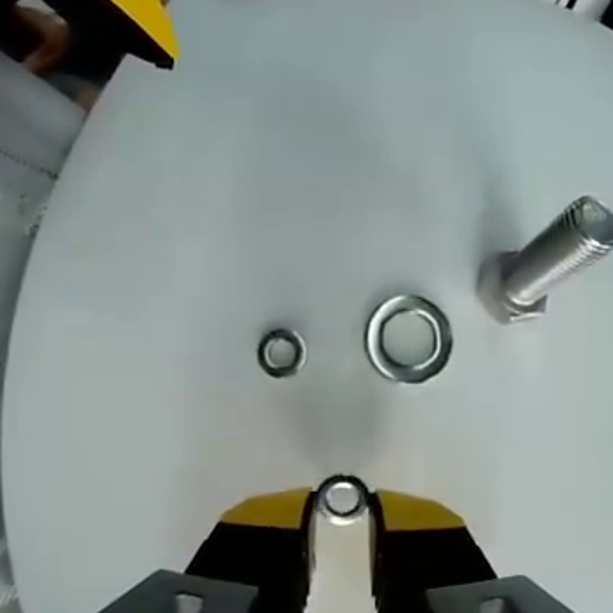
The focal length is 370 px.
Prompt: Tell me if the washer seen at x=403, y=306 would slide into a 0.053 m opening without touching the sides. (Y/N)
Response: Y

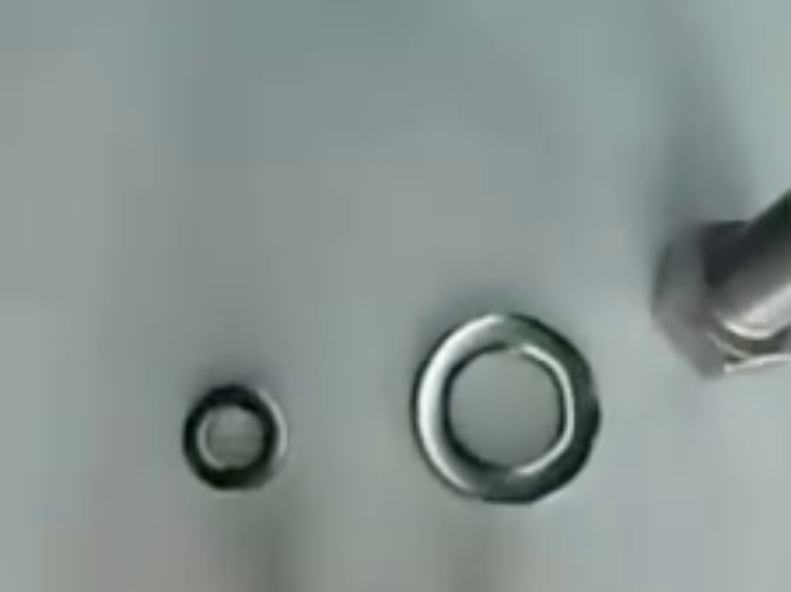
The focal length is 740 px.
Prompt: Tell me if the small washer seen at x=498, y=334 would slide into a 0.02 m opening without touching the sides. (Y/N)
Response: N

